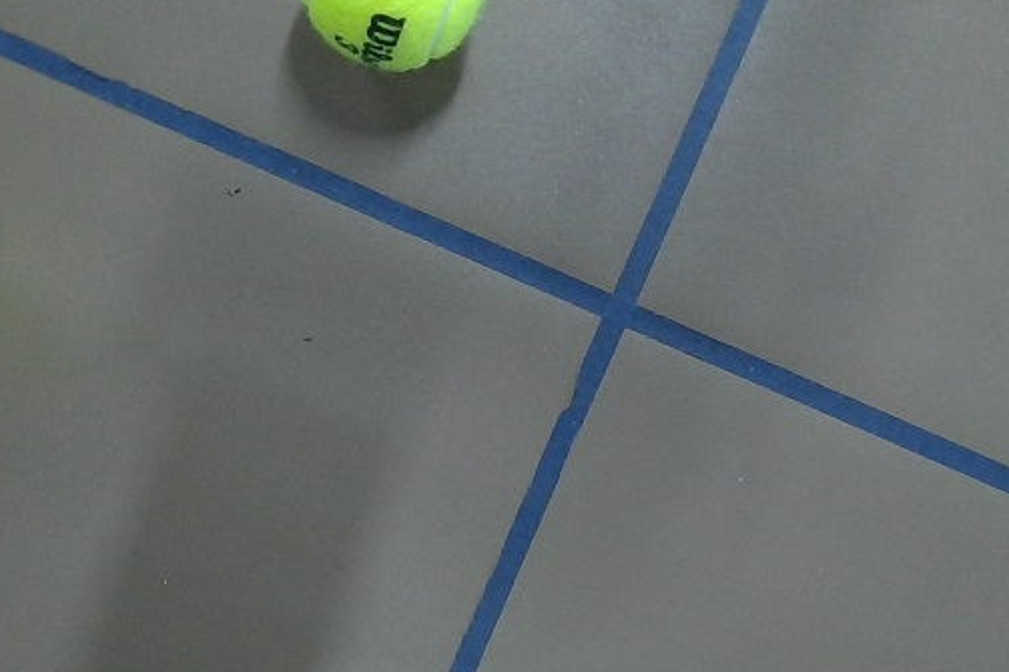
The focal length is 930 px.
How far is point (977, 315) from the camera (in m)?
0.376
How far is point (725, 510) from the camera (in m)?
0.375
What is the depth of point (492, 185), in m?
0.371
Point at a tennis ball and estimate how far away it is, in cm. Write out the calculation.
Pixel: (390, 13)
Edges: (309, 15), (478, 15)
Size in the image = 478 − 309 = 169 px
Actual size ≈ 5.9 cm
Distance = focal length × actual size / size in the image = 930 × 5.9 / 169 = 32.5 cm
